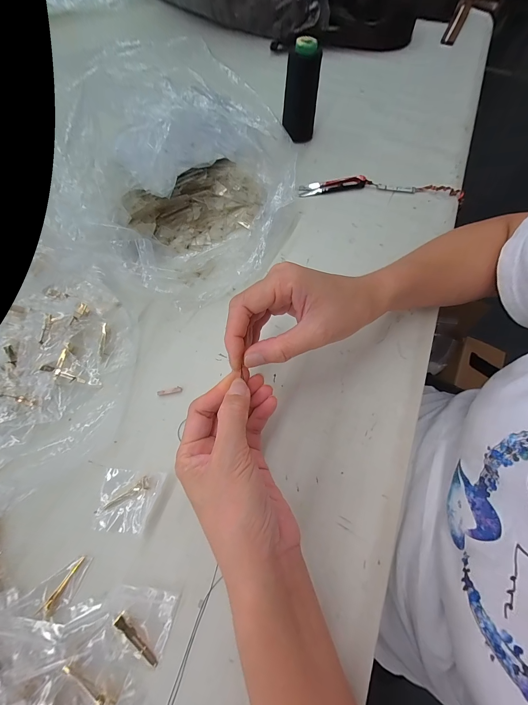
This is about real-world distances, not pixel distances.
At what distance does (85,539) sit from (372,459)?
0.862 ft

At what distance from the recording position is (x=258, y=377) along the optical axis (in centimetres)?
21.8

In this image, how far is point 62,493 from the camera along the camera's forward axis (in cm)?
25.1

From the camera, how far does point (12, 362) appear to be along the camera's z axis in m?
0.285

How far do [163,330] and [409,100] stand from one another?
0.621 m

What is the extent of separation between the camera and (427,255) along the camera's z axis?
27.4 cm

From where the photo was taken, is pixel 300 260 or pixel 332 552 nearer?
pixel 332 552

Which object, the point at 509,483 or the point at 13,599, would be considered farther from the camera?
the point at 13,599

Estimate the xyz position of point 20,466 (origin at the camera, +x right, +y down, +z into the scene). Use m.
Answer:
(-0.227, 0.106, 0.257)

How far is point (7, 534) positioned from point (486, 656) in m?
0.362

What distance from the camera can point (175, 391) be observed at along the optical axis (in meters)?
0.288

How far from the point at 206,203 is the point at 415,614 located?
53.2 centimetres

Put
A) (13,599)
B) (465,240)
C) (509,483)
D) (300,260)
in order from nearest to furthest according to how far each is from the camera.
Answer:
1. (509,483)
2. (13,599)
3. (465,240)
4. (300,260)

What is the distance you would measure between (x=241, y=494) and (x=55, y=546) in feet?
0.645

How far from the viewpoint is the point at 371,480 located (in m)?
0.253

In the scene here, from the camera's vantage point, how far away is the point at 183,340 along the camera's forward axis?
31.7cm

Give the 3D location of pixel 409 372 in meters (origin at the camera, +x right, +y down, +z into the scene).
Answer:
(0.156, 0.021, 0.295)

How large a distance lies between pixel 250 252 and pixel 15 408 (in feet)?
0.993

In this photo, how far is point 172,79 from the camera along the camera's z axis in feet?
1.142

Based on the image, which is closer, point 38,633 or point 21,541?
point 38,633

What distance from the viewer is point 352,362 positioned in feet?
0.993

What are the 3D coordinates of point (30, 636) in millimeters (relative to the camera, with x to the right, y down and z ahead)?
(-173, 210, 204)

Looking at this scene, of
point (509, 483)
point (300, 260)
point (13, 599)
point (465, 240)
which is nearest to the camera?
point (509, 483)
